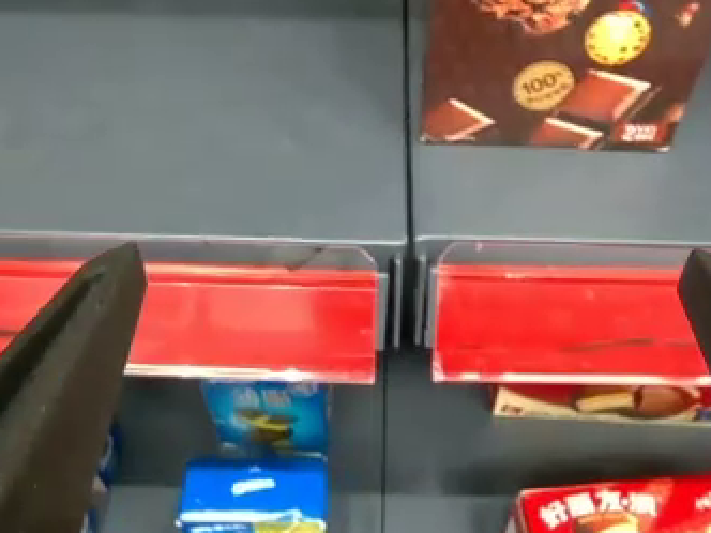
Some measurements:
1. checking depth order, pixel (474, 519) or pixel (600, 260) nearer the camera?
pixel (600, 260)
2. How far from pixel (474, 519) is pixel (335, 114)? [inches] Digits only.
15.8
3. I want to know how far pixel (619, 272) is from pixel (575, 193). [inches] Digits only.
1.1
